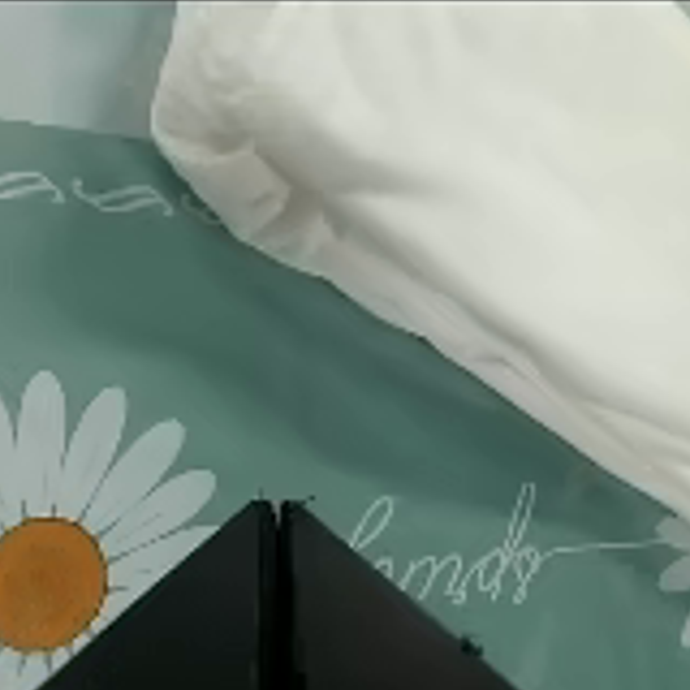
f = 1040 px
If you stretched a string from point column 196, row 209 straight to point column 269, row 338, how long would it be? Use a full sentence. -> distance from point column 196, row 209 to point column 269, row 338 is roughly 4.7 cm
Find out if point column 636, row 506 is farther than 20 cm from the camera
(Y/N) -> Y
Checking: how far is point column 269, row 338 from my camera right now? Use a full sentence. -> Point column 269, row 338 sits 33.0 cm from the camera.
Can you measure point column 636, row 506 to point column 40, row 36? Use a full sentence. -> The segment joining point column 636, row 506 and point column 40, row 36 has a length of 28.0 cm.
